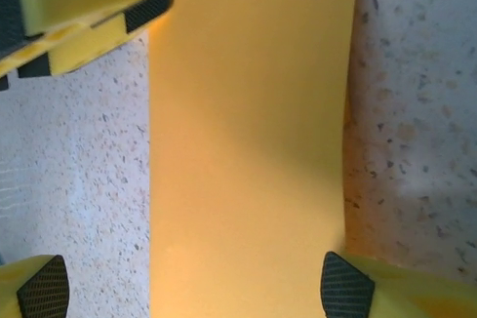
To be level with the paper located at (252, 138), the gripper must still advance 1.9in.
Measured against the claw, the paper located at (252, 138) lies right.
